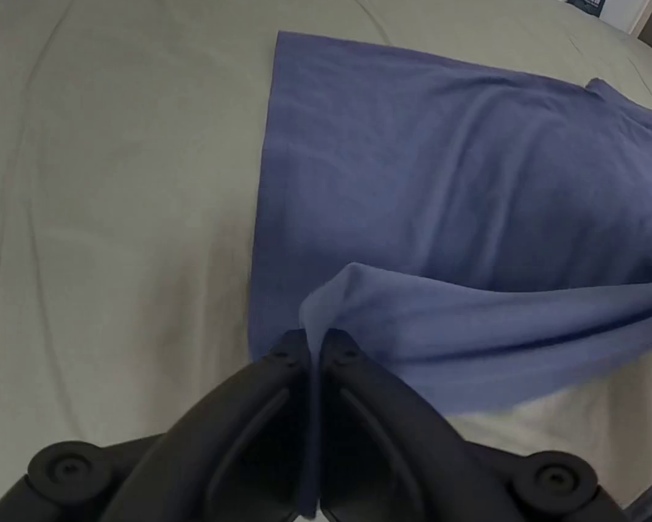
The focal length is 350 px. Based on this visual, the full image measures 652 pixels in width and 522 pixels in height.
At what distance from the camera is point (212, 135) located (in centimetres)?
25.5

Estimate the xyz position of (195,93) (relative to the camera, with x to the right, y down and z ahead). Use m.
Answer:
(-0.120, -0.148, 0.272)

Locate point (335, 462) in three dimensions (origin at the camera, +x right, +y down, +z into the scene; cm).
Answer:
(0.3, 6.2, 9.5)

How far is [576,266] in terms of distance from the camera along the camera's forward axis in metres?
0.24

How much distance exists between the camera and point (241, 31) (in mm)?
323

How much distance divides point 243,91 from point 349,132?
0.11m

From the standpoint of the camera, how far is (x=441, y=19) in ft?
1.35

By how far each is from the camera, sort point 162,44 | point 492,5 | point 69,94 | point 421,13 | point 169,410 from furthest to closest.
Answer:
1. point 492,5
2. point 421,13
3. point 162,44
4. point 69,94
5. point 169,410

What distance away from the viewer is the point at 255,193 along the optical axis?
0.786 feet

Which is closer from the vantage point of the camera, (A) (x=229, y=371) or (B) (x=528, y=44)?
(A) (x=229, y=371)

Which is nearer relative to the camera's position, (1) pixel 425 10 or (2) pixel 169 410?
(2) pixel 169 410

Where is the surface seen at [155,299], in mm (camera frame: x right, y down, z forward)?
(-105, 28, 199)

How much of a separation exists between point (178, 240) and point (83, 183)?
0.10m

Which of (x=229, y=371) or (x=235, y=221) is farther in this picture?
(x=235, y=221)

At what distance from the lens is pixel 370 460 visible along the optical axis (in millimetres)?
76

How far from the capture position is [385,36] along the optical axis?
35.7cm

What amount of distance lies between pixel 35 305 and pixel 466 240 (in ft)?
1.01

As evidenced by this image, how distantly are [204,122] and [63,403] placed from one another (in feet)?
0.77

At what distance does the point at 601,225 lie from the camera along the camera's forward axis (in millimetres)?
266

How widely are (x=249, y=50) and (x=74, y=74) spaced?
198 mm

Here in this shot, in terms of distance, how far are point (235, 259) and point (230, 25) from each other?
0.29 metres

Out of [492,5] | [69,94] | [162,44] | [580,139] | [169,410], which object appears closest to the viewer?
[169,410]

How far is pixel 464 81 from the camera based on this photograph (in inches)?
12.93
